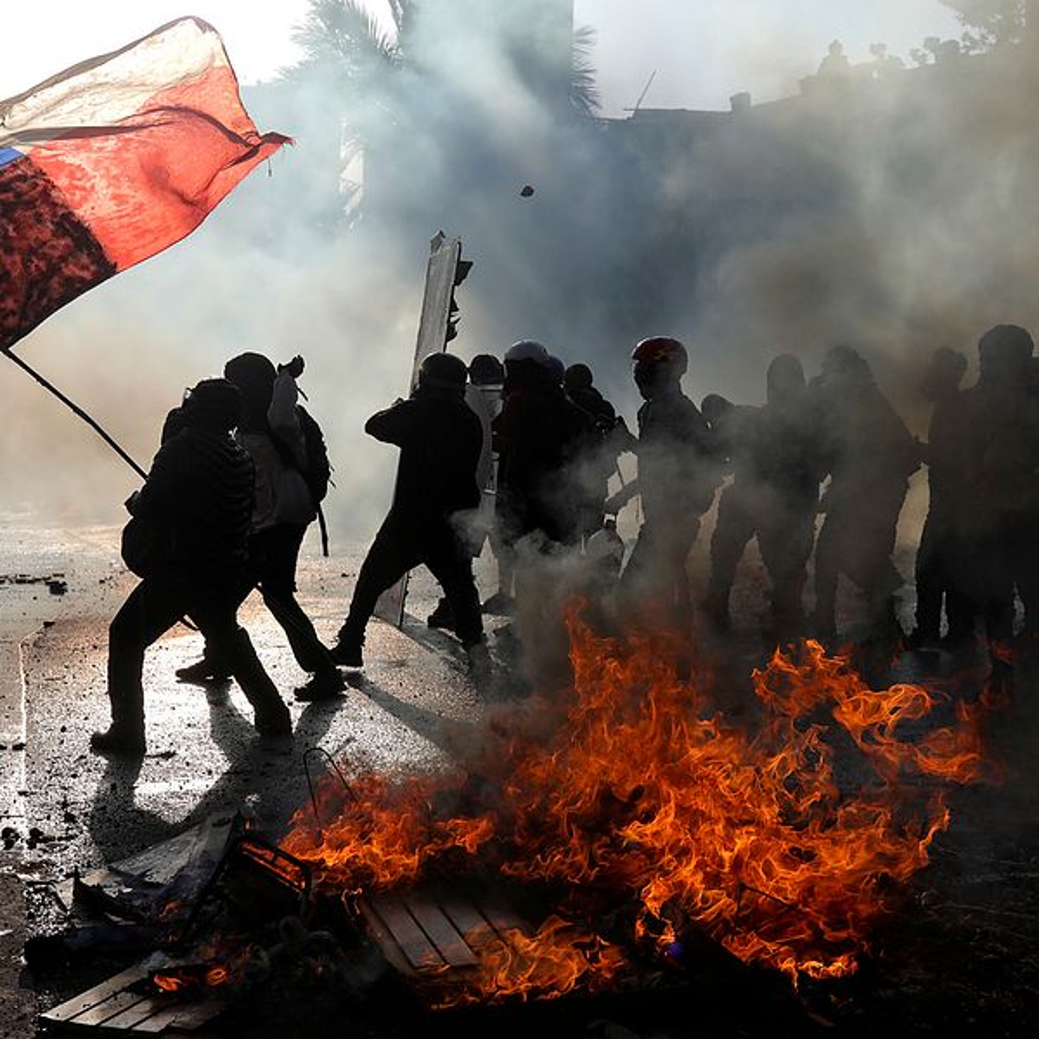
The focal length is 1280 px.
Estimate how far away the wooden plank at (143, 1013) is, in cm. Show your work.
Edge pixels: (107, 1020), (167, 1025)
True span ~ 15.1 cm
Apparent span = sqrt((167 - 107)**2 + (1025 - 1020)**2) = 60 px
Distance = focal length * true span / apparent span = 1280 * 15.1 / 60 = 322.1 cm
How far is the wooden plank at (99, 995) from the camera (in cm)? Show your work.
Edge pixels: (49, 1022), (143, 972)
True span ~ 27.4 cm
Apparent span = sqrt((143 - 49)**2 + (1022 - 972)**2) = 106 px
Distance = focal length * true span / apparent span = 1280 * 27.4 / 106 = 330.9 cm
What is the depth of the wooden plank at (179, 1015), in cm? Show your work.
Edge pixels: (136, 1025), (221, 1013)
True span ~ 21.7 cm
Apparent span = sqrt((221 - 136)**2 + (1025 - 1013)**2) = 86 px
Distance = focal length * true span / apparent span = 1280 * 21.7 / 86 = 323.0 cm
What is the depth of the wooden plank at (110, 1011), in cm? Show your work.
Edge pixels: (72, 1022), (145, 998)
True span ~ 19.3 cm
Apparent span = sqrt((145 - 72)**2 + (1022 - 998)**2) = 77 px
Distance = focal length * true span / apparent span = 1280 * 19.3 / 77 = 320.8 cm
